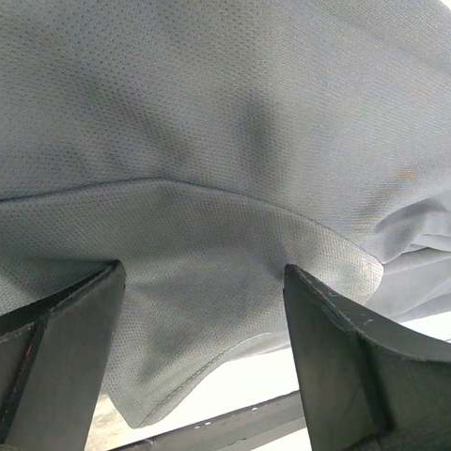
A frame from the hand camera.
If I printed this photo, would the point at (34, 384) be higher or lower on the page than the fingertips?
lower
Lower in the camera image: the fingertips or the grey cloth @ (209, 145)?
the fingertips
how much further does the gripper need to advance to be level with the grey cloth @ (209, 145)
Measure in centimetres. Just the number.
1.9
